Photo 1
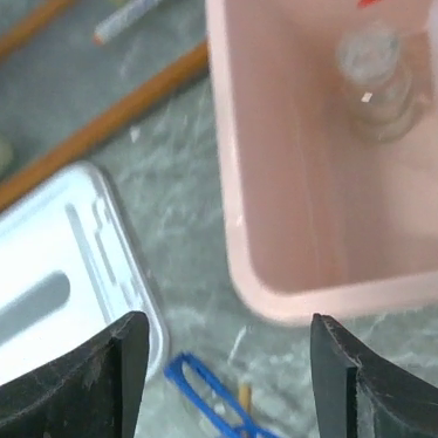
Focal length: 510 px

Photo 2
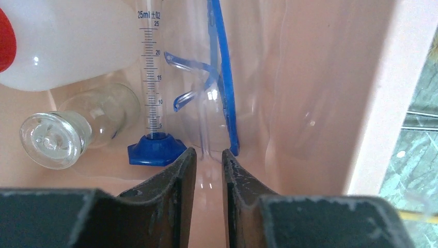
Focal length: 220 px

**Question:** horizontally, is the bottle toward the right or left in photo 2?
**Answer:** left

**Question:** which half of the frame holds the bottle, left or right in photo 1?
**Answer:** right

